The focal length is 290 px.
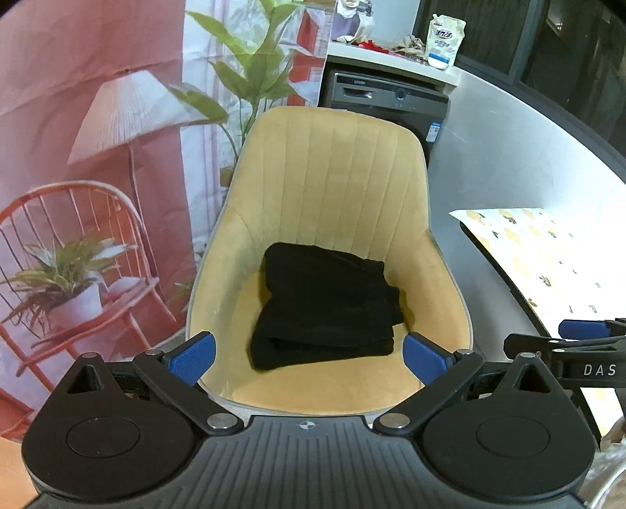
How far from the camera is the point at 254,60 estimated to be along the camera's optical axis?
1.547 feet

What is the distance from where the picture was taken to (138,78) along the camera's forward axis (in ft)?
1.080

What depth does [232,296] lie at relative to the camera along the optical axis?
56.7 cm

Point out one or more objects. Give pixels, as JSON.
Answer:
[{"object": "detergent pouch", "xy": [444, 41]}]

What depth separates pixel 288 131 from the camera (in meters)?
0.567

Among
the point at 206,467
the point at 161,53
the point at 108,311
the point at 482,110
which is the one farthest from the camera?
the point at 482,110

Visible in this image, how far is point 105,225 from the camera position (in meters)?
0.442

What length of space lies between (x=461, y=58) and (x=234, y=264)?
1306 mm

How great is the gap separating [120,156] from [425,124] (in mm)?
1151

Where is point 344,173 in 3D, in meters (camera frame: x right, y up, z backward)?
(0.069, 0.200, -0.618)

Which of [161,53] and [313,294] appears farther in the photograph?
[313,294]

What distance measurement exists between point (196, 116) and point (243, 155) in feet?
0.467

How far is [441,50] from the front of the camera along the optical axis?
0.920 meters

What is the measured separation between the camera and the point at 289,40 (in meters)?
0.487

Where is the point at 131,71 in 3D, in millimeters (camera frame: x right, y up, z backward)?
(-282, 300, -310)

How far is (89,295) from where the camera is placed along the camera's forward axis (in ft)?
1.579

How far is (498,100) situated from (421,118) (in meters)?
0.351

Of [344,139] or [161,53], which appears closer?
[161,53]
